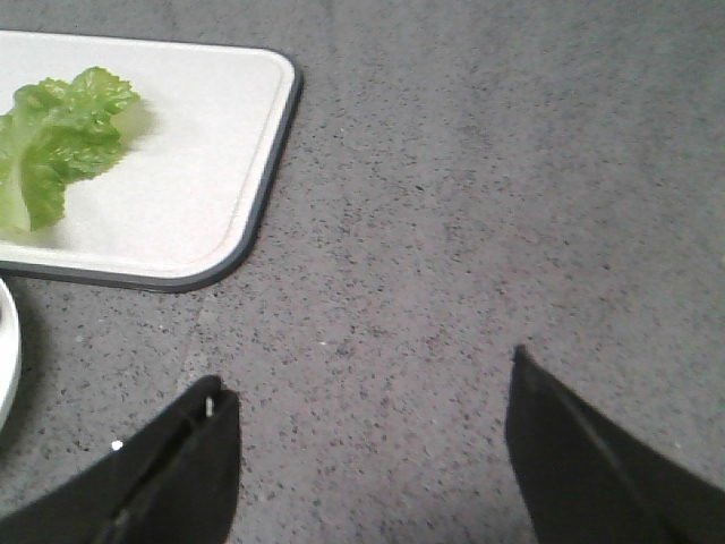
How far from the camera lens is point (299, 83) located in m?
0.442

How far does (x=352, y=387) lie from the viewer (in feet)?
0.955

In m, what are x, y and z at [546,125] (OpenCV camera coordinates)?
(0.138, -0.099, 0.414)

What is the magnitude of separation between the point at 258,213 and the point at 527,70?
255 millimetres

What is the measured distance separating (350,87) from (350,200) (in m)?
0.121

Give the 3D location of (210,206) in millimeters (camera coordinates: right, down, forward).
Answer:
(-96, -34, 360)

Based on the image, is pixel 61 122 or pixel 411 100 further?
pixel 411 100

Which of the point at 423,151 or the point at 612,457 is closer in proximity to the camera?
the point at 612,457

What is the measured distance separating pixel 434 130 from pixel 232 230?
0.168 meters

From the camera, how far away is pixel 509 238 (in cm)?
34.9

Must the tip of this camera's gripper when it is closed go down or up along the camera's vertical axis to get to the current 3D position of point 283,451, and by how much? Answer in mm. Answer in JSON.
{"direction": "down", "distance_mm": 61}

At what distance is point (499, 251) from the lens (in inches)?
13.53

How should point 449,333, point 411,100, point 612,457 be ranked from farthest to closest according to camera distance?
point 411,100
point 449,333
point 612,457

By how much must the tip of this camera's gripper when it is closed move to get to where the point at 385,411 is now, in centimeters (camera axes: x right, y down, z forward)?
(1.1, 4.5, 16.6)

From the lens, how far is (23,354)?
1.000 feet

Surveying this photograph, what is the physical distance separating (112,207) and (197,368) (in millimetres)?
133

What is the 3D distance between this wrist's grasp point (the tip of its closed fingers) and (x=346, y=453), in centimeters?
16.6

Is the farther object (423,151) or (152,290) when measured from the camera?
(423,151)

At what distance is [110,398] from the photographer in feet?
0.948

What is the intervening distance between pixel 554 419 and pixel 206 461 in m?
0.059

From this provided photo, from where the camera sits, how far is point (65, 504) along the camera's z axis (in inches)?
2.77

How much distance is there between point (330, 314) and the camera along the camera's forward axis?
31.8 cm

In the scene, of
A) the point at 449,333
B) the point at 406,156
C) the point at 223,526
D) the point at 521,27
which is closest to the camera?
the point at 223,526

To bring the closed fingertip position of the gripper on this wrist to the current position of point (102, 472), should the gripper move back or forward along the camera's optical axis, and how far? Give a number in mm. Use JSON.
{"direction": "back", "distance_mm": 38}

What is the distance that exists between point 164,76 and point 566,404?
432 mm

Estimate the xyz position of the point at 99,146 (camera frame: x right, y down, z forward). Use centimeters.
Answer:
(-17.8, -7.7, 38.6)

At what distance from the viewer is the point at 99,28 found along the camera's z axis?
500mm
